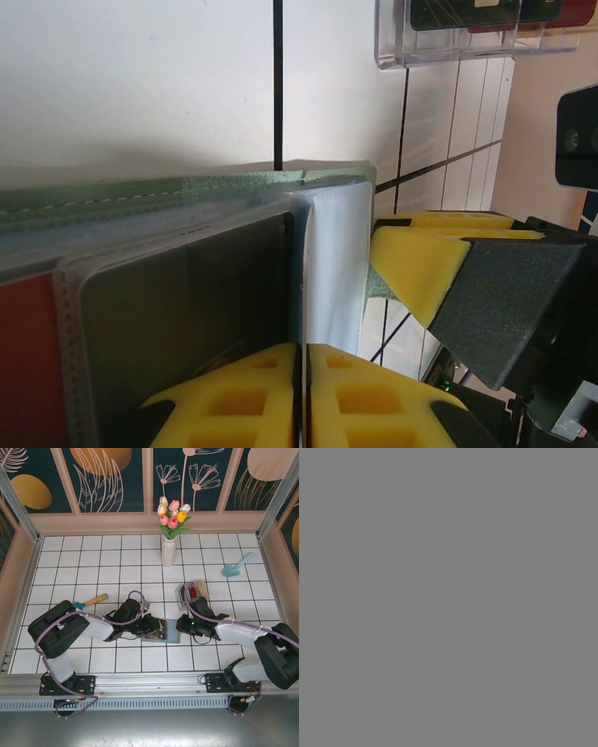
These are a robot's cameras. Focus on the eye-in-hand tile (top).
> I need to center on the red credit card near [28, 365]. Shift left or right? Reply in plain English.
Left, that's it.
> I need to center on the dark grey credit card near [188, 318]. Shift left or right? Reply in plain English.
Left, that's it.
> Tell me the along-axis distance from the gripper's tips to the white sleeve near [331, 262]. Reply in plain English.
Still 1.3 inches.
